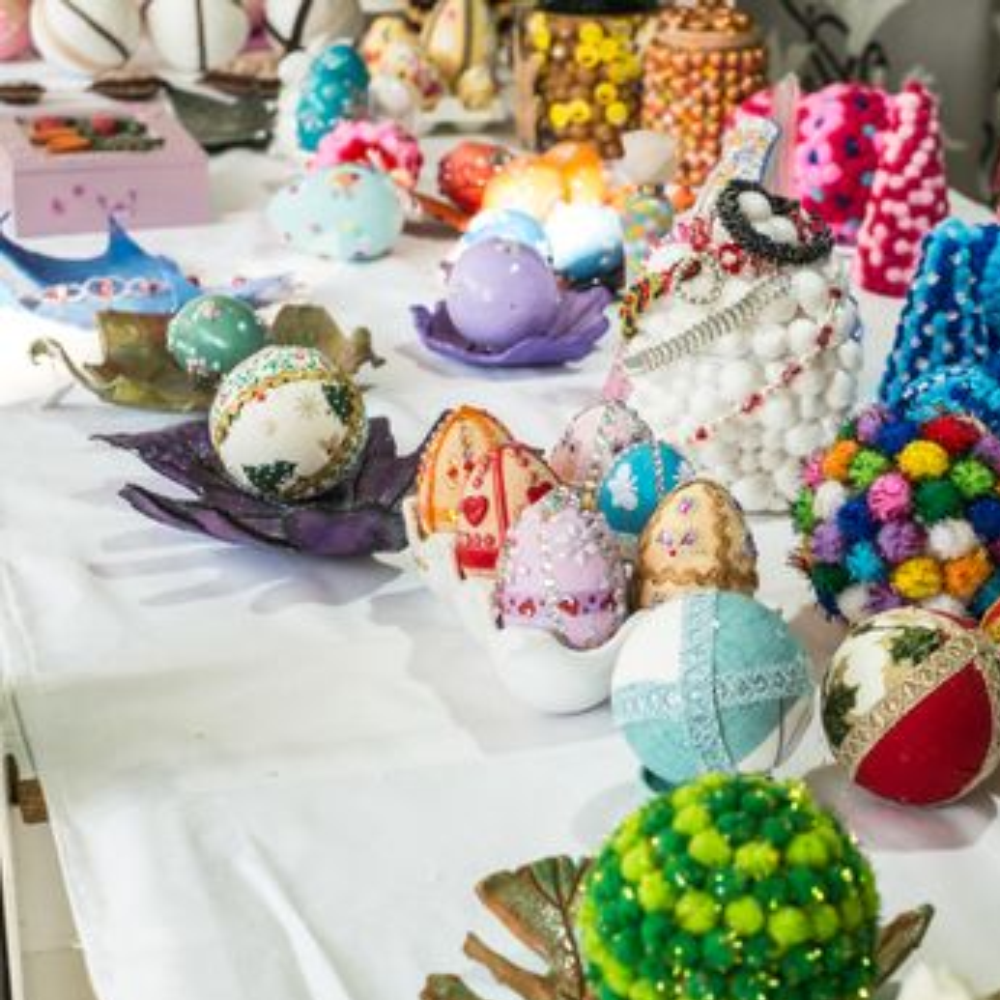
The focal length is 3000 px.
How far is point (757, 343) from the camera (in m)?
1.391
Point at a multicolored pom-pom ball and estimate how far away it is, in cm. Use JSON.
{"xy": [917, 517], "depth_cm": 124.7}
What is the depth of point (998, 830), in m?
1.169
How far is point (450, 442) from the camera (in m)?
1.314
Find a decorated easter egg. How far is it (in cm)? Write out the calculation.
Location: (711, 688)
Opposite edges: (613, 700), (810, 673)
Span in pixels = √((810 - 613)² + (700 - 673)²) = 199 px
Actual span ≈ 7.7 cm
Distance from the camera = focal length × actual span / span in pixels = 3000 × 7.7 / 199 = 116.1 cm
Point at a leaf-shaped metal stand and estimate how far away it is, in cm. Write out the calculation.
Location: (166, 381)
Opposite edges: (33, 360), (369, 337)
Span in pixels = √((369 - 33)² + (360 - 337)²) = 337 px
Actual span ≈ 17.5 cm
Distance from the camera = focal length × actual span / span in pixels = 3000 × 17.5 / 337 = 155.8 cm
